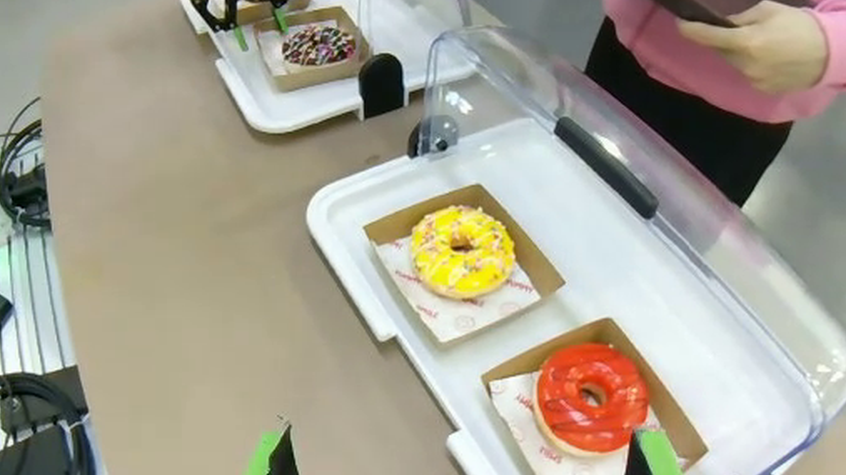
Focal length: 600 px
the yellow donut at pixel column 461, row 247 width estimate	9.1 centimeters
nearer the camera, the red donut at pixel column 591, row 397 or the yellow donut at pixel column 461, row 247	the red donut
